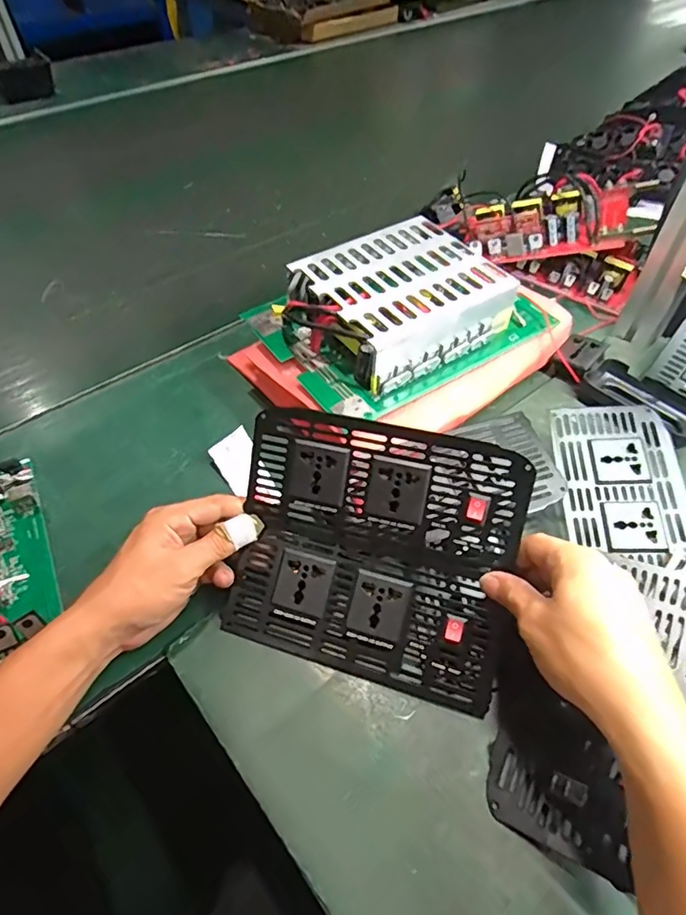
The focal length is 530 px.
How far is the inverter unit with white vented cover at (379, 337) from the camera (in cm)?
50.3
